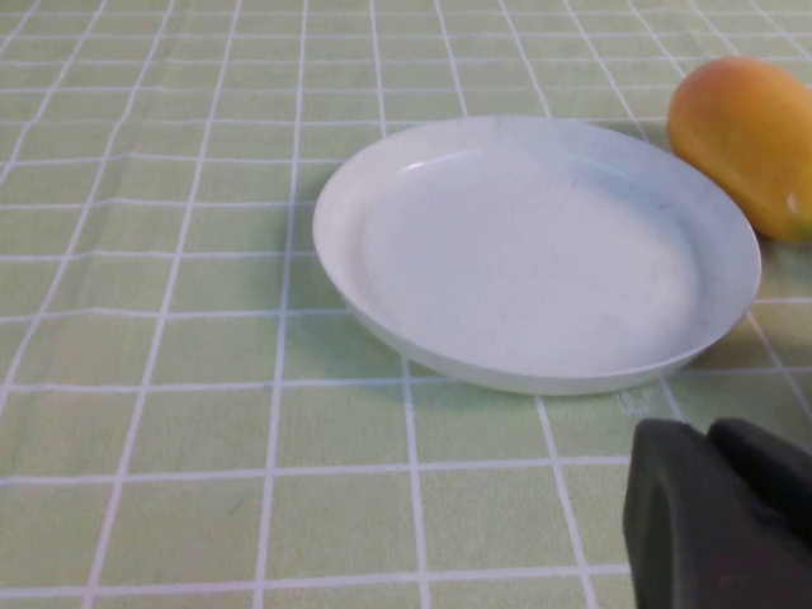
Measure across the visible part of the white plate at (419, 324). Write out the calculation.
Actual span ≈ 17.9 cm
Edge pixels: (316, 249), (760, 263)
Span in the image = √((760 - 316)² + (263 - 249)²) = 444 px
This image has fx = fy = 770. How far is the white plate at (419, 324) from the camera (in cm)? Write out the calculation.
Distance = focal length × actual span / span in the image = 770 × 17.9 / 444 = 31.0 cm
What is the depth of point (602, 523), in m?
0.25
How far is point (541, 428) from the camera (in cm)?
27.4
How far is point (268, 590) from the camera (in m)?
0.23
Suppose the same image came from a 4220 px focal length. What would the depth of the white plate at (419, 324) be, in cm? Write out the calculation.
Distance = focal length × actual span / span in the image = 4220 × 17.9 / 444 = 170.1 cm
